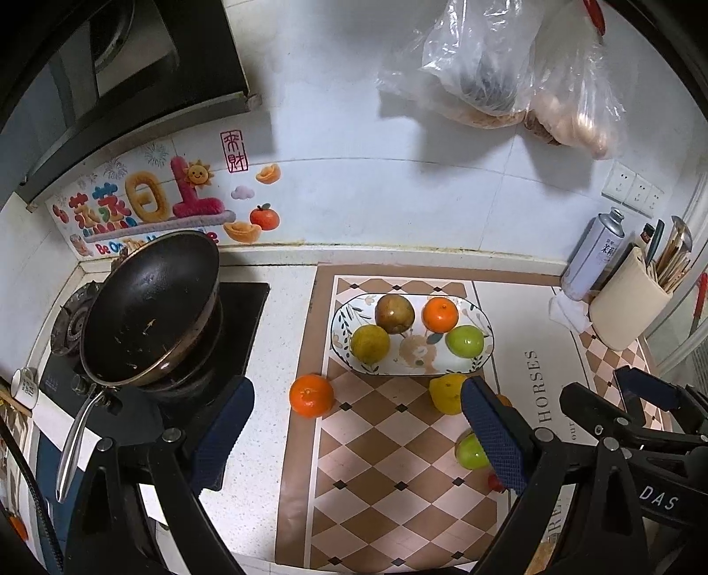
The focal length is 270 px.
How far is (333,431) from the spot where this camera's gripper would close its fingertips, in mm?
279

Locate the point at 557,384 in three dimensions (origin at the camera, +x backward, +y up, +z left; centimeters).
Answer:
(-38.5, -15.5, -37.3)

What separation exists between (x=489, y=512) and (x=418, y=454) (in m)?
0.15

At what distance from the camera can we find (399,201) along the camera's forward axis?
18.29 inches

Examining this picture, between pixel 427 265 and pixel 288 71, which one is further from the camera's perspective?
pixel 427 265

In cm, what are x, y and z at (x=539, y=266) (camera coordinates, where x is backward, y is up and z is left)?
(-54.4, 8.1, -44.2)

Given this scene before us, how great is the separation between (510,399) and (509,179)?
15.15 inches

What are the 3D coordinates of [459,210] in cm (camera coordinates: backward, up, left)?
(-46.8, 17.1, -19.6)

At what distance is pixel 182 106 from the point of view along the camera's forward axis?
0.24m

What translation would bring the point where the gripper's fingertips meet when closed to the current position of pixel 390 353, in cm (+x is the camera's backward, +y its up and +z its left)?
(-30.3, -5.1, -5.6)

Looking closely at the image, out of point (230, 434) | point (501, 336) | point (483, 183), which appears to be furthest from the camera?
point (501, 336)

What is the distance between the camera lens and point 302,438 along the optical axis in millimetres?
352

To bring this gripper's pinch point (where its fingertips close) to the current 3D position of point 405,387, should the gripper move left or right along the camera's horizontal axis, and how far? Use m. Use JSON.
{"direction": "right", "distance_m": 0.078}

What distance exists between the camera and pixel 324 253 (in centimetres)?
55.4

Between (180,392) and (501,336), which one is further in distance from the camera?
(501,336)

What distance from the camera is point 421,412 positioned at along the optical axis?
0.38 meters

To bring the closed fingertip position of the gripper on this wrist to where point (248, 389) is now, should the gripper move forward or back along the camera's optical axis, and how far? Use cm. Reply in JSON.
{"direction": "back", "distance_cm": 2.3}

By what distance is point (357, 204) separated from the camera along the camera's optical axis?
47.5 centimetres

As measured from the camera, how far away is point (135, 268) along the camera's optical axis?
0.41m

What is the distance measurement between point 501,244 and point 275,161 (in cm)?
48.2

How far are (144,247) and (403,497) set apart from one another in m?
0.63

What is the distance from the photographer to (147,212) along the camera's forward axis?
0.47m

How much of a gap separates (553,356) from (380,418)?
1.180 ft

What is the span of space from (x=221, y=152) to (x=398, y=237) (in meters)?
0.38

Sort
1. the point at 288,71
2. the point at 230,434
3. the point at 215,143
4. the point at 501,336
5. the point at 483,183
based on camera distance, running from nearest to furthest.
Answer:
the point at 230,434, the point at 288,71, the point at 215,143, the point at 483,183, the point at 501,336

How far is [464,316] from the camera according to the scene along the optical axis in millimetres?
471

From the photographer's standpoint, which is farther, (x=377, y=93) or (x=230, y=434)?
(x=377, y=93)
